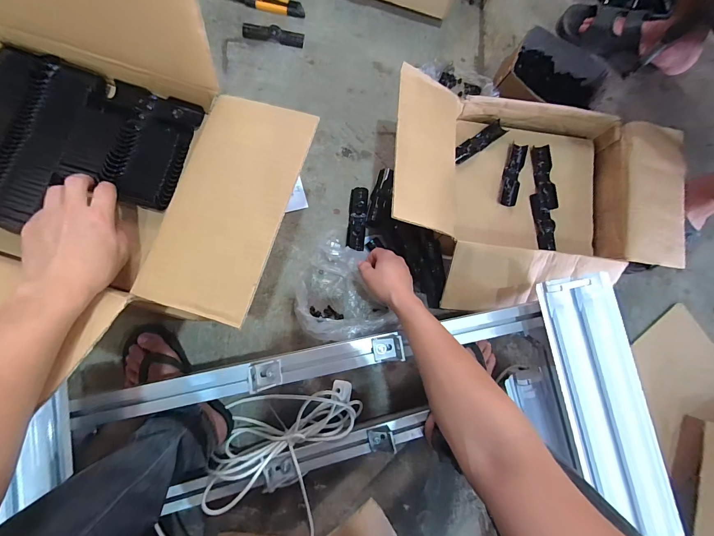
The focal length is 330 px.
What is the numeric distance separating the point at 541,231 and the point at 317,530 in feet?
2.26

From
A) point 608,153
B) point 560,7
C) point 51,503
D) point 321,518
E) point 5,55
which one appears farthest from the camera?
point 560,7

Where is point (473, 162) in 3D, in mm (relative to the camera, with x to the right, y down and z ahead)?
(229, -207, 647)

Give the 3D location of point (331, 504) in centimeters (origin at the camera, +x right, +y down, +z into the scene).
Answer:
(-4.7, 43.2, 60.1)

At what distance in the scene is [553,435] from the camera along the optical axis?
1.820 feet

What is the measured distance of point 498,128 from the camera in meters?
0.65

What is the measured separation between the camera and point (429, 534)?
1.996ft

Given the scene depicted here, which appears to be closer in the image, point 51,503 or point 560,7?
point 51,503

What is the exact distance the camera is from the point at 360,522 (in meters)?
0.49

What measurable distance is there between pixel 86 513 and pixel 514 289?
64.6 cm

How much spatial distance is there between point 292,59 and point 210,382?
0.67 metres

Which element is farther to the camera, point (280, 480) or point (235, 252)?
point (280, 480)

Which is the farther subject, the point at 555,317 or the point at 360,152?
the point at 360,152

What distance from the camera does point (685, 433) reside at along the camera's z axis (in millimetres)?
665

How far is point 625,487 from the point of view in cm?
47.1

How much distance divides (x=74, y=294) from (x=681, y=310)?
107.6 centimetres

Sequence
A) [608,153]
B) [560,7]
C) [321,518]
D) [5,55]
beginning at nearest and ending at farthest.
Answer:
[5,55] → [321,518] → [608,153] → [560,7]

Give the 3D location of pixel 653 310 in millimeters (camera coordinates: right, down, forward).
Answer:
(665, 94, 737)

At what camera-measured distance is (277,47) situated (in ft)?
2.35

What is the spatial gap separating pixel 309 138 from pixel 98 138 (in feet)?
1.03

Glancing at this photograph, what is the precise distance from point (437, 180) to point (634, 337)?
62.4 centimetres

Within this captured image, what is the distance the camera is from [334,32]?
0.74 m

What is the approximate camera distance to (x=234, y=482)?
54.1 centimetres
